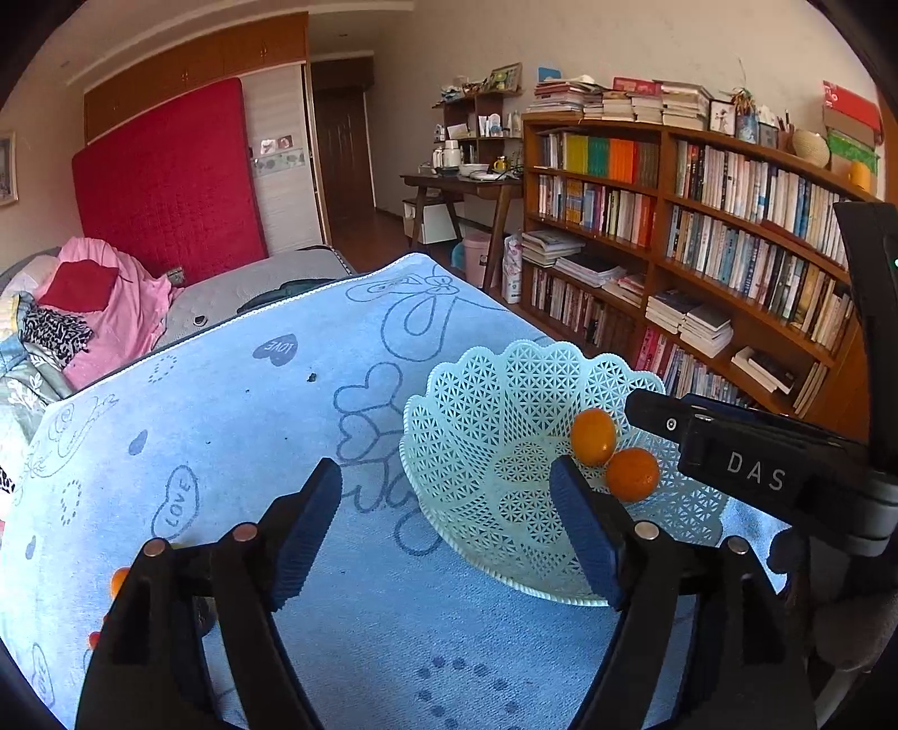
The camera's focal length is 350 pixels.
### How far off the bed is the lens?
About 21.3 cm

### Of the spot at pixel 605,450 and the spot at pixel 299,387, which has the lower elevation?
The spot at pixel 299,387

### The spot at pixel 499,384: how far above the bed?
About 3.2 cm

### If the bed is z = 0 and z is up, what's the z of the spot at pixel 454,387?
About 4.8 cm

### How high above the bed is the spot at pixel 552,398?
About 1.6 cm

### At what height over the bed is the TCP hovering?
About 10.5 cm

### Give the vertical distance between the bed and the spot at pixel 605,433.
About 3.0 cm

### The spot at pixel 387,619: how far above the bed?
About 0.0 cm

